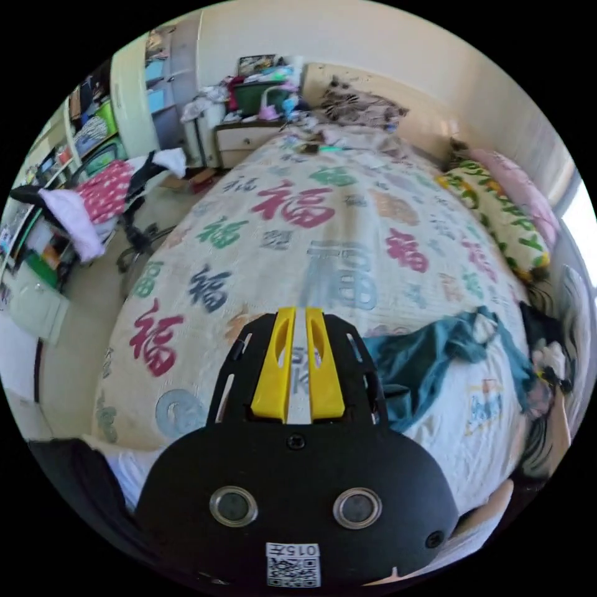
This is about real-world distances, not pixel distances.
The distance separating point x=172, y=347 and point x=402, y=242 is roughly 51.4 centimetres.
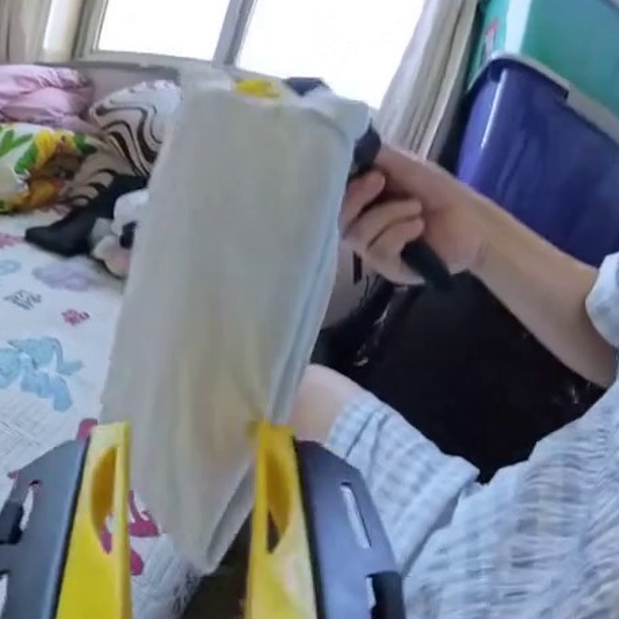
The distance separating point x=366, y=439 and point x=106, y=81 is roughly 153.4 centimetres.
